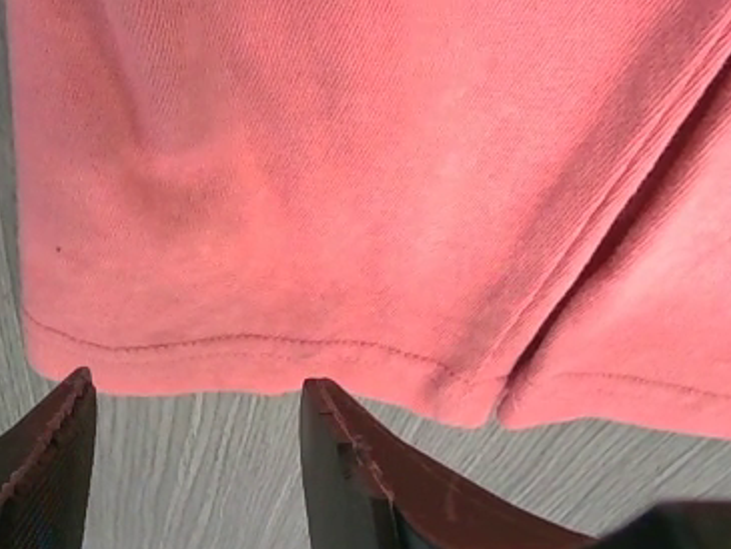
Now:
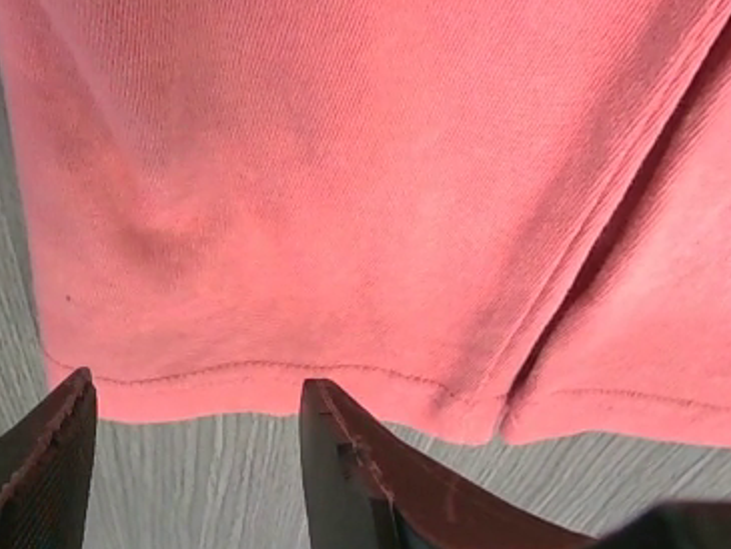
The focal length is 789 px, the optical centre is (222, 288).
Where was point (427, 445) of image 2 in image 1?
[416, 426]
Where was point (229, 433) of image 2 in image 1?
[208, 409]
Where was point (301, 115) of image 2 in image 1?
[327, 54]
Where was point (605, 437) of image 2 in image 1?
[595, 426]
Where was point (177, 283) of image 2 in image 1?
[172, 238]
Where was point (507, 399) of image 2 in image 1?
[508, 381]
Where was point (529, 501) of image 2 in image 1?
[512, 489]
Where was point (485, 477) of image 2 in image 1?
[470, 462]
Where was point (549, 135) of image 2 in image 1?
[587, 91]
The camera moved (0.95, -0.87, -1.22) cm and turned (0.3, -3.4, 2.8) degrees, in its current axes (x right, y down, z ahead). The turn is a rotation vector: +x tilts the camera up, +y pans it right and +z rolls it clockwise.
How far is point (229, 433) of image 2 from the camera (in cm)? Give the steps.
Match in image 1: (208, 409)
Lens distortion: small
With the camera's turn undone = (208, 409) rotated by (-0.3, 3.4, -2.8) degrees = (261, 413)
Parallax in x = 261 - 229 = 32 px
Pixels from centre = 261 - 222 = 39 px
Depth = (focal length * move right - pixels from centre * move ahead) / parallax = (789 * 0.95 - 39 * (-1.22)) / 32 = (749.55 - (-47.58)) / 32 = 797.13 / 32 = 24.9 cm
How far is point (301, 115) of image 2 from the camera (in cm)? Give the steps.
Match in image 1: (327, 54)
Lens distortion: small
With the camera's turn undone = (327, 54) rotated by (-0.3, 3.4, -2.8) degrees = (363, 50)
Parallax in y = 50 - 115 = -65 px
Pixels from centre = 50 - 288 = -238 px
Depth = (focal length * move down - pixels from centre * move ahead) / parallax = (789 * (-0.87) - (-238) * (-1.22)) / (-65) = (-686.43 - 290.36) / (-65) = -976.79 / (-65) = 15.0 cm
